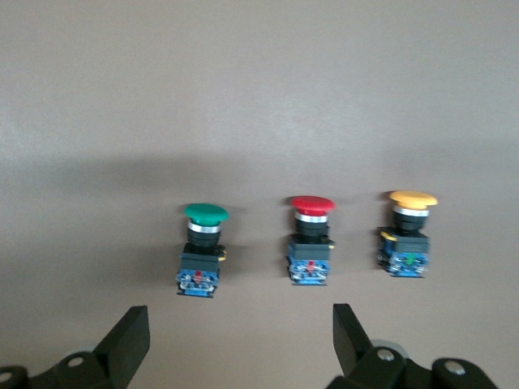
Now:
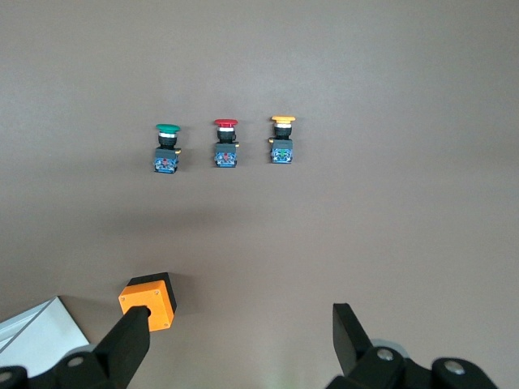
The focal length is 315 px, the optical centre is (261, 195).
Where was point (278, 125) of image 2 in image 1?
[404, 210]
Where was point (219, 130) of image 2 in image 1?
[299, 218]
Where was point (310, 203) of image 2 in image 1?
[438, 334]
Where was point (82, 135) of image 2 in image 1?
[44, 222]
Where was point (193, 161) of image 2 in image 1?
[245, 267]
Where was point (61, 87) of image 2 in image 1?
[7, 137]
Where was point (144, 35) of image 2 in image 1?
[169, 45]
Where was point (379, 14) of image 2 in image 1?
out of view
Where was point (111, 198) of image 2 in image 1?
[93, 331]
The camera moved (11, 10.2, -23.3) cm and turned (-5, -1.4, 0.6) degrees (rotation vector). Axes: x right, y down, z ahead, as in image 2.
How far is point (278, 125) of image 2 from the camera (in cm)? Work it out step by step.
In image 1: (404, 210)
Lens distortion: small
Corrected for the turn = (404, 210) rotated by (5, 1.4, -0.6) degrees = (413, 181)
Disparity in x = 413 − 278 = 135 px
Pixels from centre = 413 − 261 = 152 px
Depth = (focal length × move right − pixels from centre × move ahead) ÷ disparity = (315 × 11 − 152 × (-23.3)) ÷ 135 = (3465 − (-3541.6)) ÷ 135 = 7006.6 ÷ 135 = 51.9 cm
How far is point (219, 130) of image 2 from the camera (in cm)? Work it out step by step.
In image 1: (299, 218)
Lens distortion: small
Corrected for the turn = (299, 218) rotated by (5, 1.4, -0.6) degrees = (307, 190)
Disparity in x = 307 − 219 = 88 px
Pixels from centre = 307 − 261 = 46 px
Depth = (focal length × move right − pixels from centre × move ahead) ÷ disparity = (315 × 11 − 46 × (-23.3)) ÷ 88 = (3465 − (-1071.8)) ÷ 88 = 4536.8 ÷ 88 = 51.6 cm
